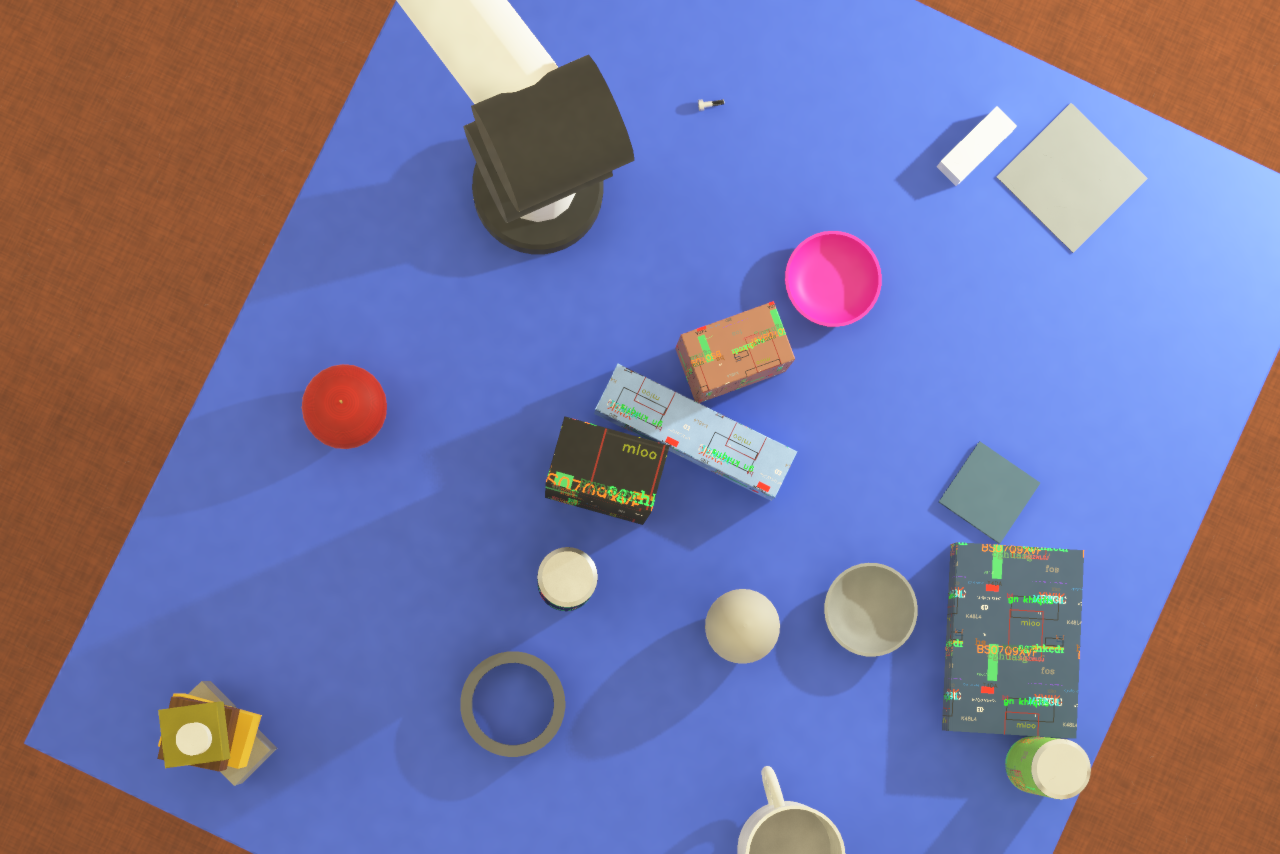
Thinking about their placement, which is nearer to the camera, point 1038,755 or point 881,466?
point 1038,755

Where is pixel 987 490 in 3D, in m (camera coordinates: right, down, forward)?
(0.328, 0.060, 2.382)

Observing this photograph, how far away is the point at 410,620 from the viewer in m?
2.354

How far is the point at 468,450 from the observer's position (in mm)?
2372

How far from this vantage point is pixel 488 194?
7.752ft

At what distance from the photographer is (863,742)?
2.360 m

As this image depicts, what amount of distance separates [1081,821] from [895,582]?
103.6 centimetres

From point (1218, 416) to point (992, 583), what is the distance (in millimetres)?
279

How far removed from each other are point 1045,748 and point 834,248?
20.23 inches

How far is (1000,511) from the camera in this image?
7.808 ft

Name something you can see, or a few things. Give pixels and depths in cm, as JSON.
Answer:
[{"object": "box", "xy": [695, 432], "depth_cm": 234.4}, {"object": "bowl", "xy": [833, 278], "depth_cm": 239.9}]

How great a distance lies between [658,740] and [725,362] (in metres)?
0.360

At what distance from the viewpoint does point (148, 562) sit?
235.0 cm

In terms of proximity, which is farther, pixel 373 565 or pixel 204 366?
pixel 204 366

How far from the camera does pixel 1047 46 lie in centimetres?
337.7

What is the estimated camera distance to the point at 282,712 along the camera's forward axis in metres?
2.340

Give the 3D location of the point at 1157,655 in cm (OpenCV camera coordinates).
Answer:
(67.6, 29.9, 330.0)

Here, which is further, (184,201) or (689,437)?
(184,201)
